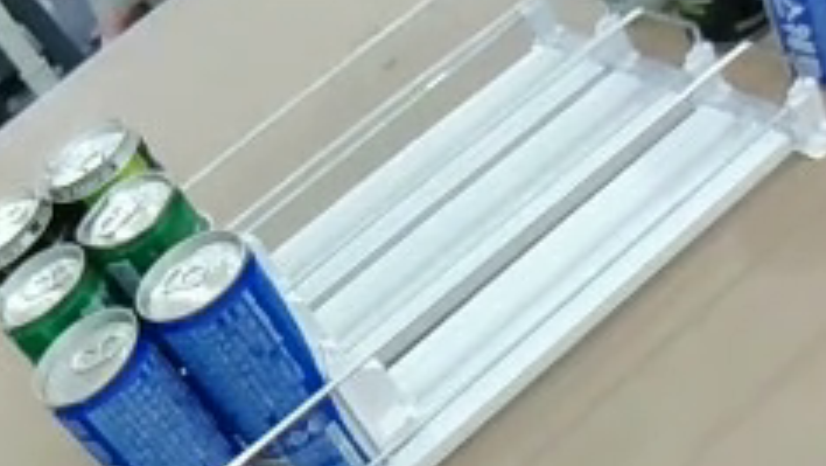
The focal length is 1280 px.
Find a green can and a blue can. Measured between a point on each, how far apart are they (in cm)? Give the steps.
Green can: at (138, 215), depth ~ 56.6 cm
Blue can: at (208, 299), depth ~ 49.2 cm
Difference across the image ~ 6.1 cm
Depth difference = 56.6 - 49.2 = 7.4 cm
Straight-line distance = sqrt(difference across the image**2 + depth difference**2) = sqrt(6.1**2 + 7.4**2) = 9.6 cm
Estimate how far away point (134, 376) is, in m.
0.496
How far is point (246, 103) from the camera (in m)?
0.911
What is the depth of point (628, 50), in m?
0.706
